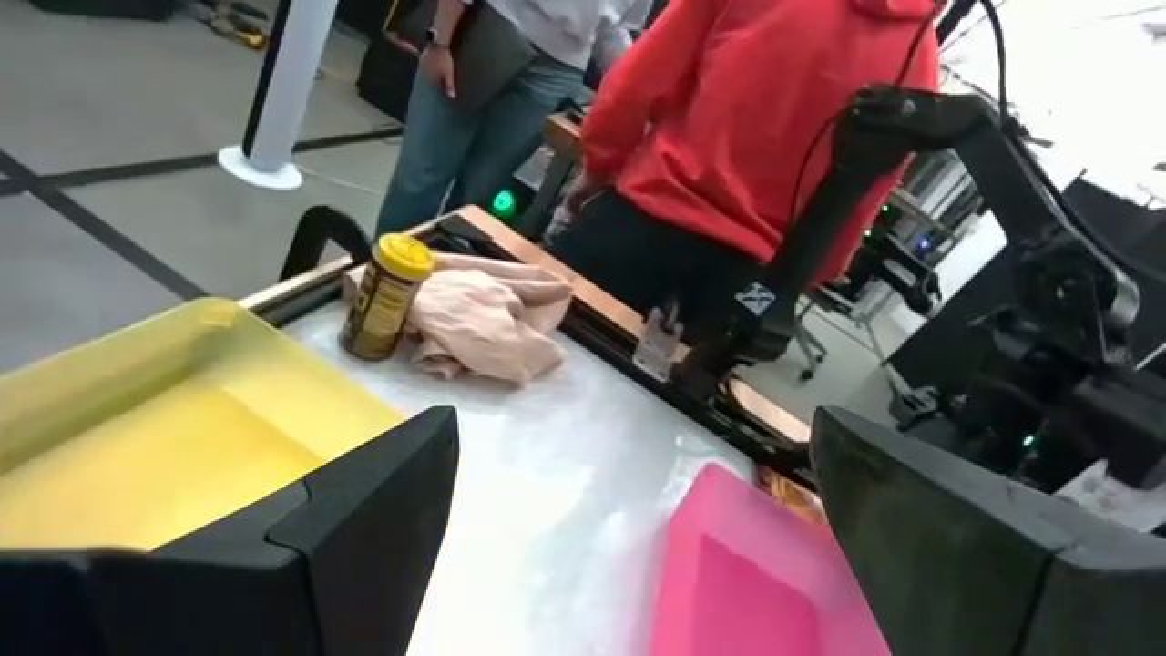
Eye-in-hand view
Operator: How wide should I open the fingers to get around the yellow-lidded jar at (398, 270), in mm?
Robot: 42 mm
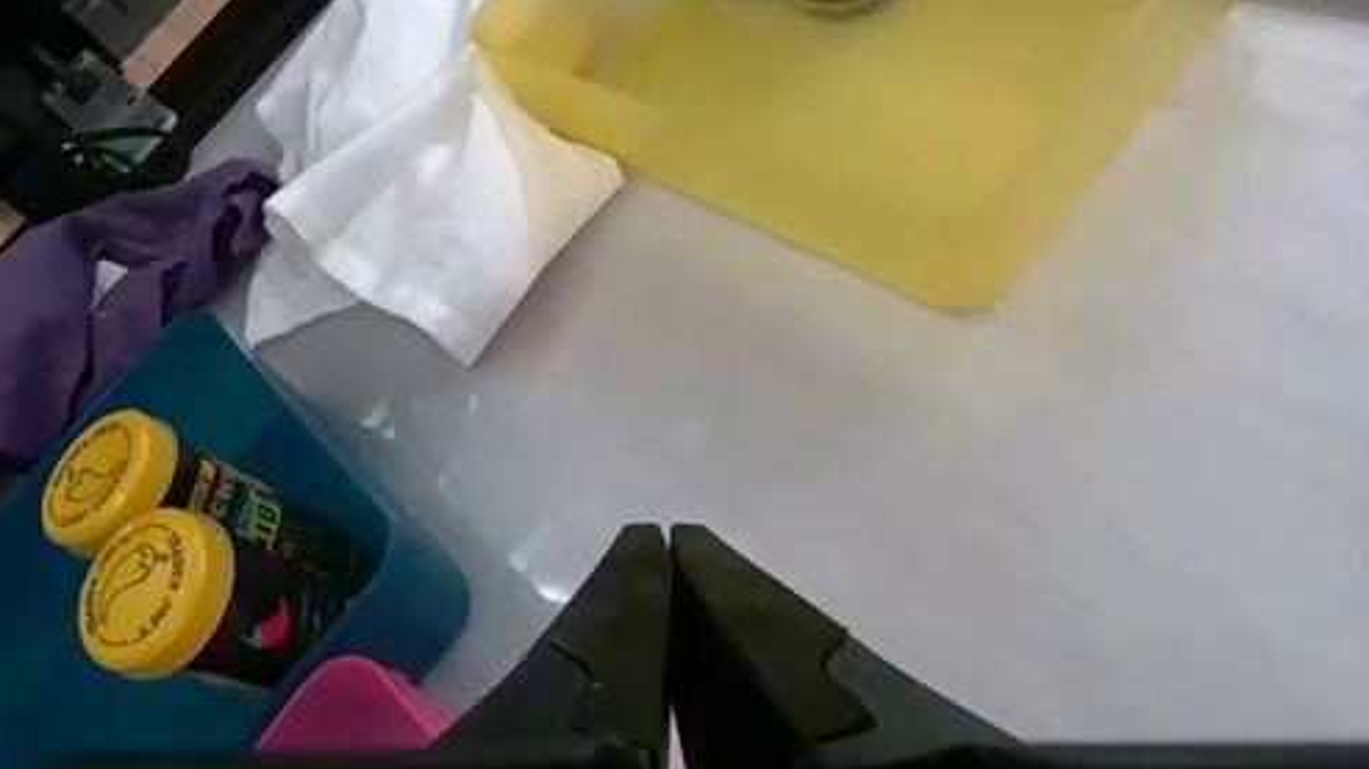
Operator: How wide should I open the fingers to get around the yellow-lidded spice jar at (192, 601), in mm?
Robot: 41 mm
